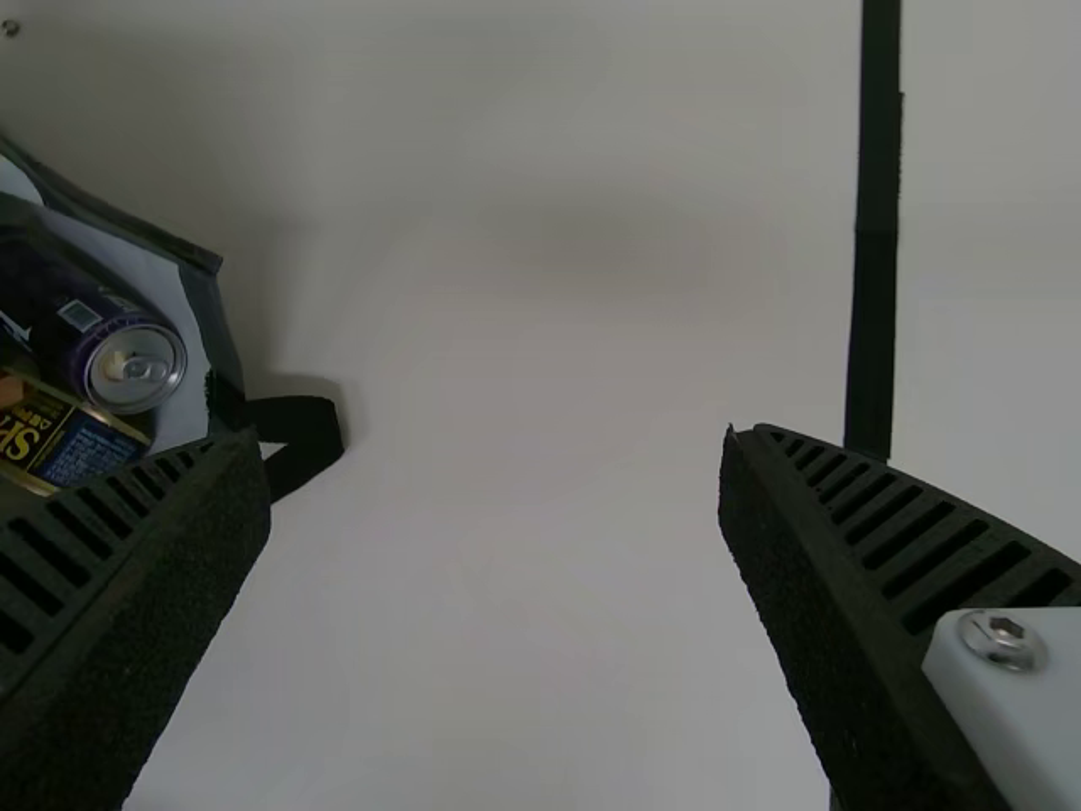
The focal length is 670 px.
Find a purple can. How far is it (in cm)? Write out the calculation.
Location: (122, 359)
Opposite edges: (45, 365), (107, 288)
Span in pixels = sqrt((107 - 45)^2 + (365 - 288)^2) = 99 px
True span ≈ 5.2 cm
Depth = focal length * true span / span in pixels = 670 * 5.2 / 99 = 35.2 cm
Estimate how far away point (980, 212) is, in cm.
29.9
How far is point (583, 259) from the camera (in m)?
0.34
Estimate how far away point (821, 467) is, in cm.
9.7
